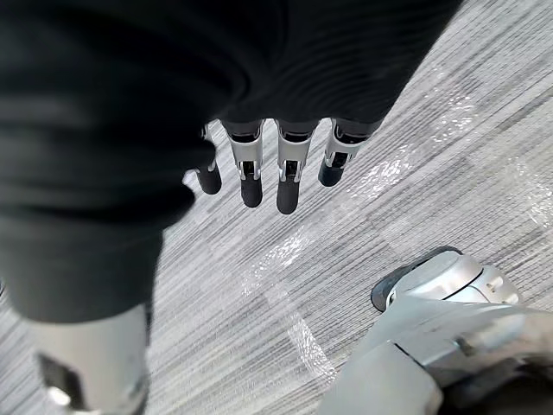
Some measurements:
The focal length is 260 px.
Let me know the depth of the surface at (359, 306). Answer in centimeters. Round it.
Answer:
53
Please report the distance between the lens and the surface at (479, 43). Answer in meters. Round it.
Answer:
0.49
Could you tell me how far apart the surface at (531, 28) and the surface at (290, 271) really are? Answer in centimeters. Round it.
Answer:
67
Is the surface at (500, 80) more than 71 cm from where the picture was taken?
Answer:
no
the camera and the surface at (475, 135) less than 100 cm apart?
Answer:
yes
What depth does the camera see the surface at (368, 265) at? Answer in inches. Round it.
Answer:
21
